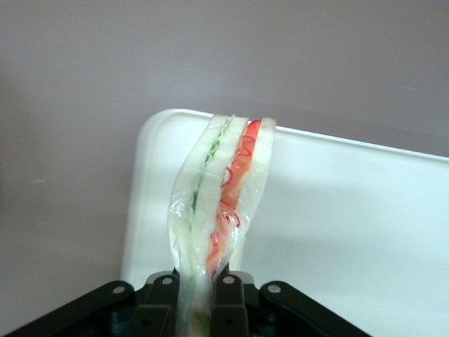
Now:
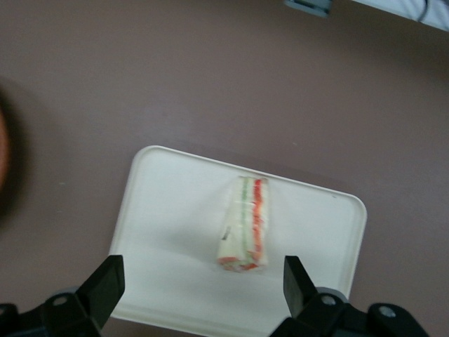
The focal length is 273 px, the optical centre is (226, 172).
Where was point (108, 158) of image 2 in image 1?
[98, 136]
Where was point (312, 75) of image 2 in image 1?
out of view
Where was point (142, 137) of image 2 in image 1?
[148, 98]
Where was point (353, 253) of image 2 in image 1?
out of view
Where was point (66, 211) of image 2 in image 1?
[47, 223]
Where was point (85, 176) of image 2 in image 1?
[67, 168]
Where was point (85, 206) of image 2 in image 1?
[75, 214]
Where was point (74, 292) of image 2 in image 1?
on the gripper
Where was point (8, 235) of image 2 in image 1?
out of view
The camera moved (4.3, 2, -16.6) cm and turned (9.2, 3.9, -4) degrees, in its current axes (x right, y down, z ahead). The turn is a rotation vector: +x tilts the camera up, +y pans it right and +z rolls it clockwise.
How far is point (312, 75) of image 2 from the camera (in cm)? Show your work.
Same point in image 1: out of view, so can't triangulate
Estimated depth ~ 45.0 cm
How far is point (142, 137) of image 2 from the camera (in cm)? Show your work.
Same point in image 1: (148, 98)
Lens distortion: small
With the camera's turn undone = (148, 98) rotated by (-9.2, -3.9, 4) degrees = (134, 137)
Shift in x = 134 - 142 = -8 px, too small to triangulate
Estimated depth ~ 42.5 cm
